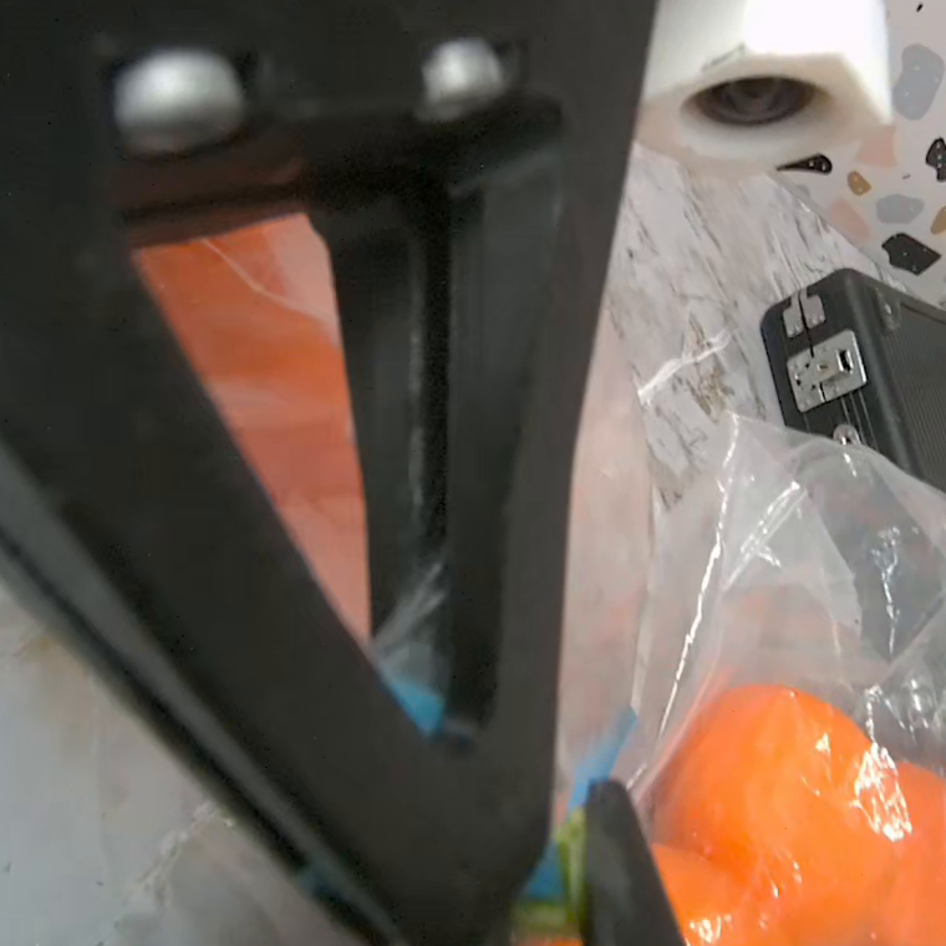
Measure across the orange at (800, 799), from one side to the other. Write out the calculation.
True size ≈ 5.5 cm
Edges: (735, 876), (860, 730)
Size in pixels = √((860 - 735)² + (876 - 730)²) = 192 px
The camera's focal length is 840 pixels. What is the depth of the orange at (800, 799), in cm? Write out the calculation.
Distance = focal length × true size / size in pixels = 840 × 5.5 / 192 = 24.1 cm
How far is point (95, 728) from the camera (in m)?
0.20
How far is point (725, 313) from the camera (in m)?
0.47
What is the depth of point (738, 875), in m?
0.22
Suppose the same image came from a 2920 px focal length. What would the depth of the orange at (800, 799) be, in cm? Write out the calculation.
Distance = focal length × true size / size in pixels = 2920 × 5.5 / 192 = 83.6 cm
